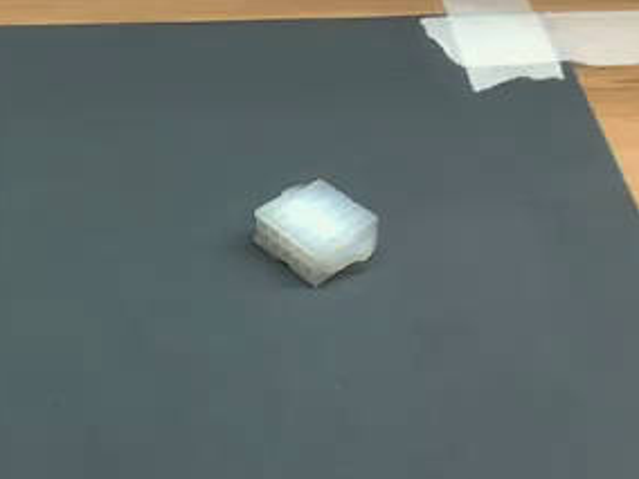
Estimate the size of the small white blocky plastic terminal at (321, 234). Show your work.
Actual span ~ 2.9 cm
Edges: (273, 199), (359, 261)
Span in the image = sqrt((359 - 273)**2 + (261 - 199)**2) = 106 px
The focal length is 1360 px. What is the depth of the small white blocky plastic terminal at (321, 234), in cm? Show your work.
Depth = focal length * actual span / span in the image = 1360 * 2.9 / 106 = 37.2 cm
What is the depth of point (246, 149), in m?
0.414
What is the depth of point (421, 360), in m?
0.346
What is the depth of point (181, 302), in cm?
36.4
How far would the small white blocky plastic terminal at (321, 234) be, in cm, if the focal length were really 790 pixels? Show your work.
Depth = focal length * actual span / span in the image = 790 * 2.9 / 106 = 21.6 cm
